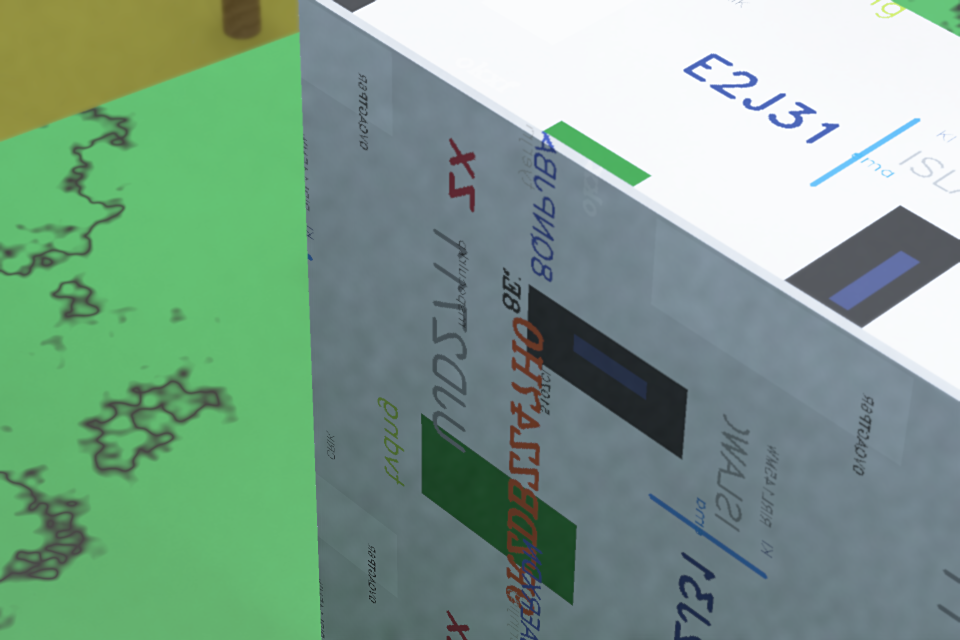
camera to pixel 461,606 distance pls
42 centimeters.

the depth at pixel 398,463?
41 centimeters.

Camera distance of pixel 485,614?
41 centimeters.

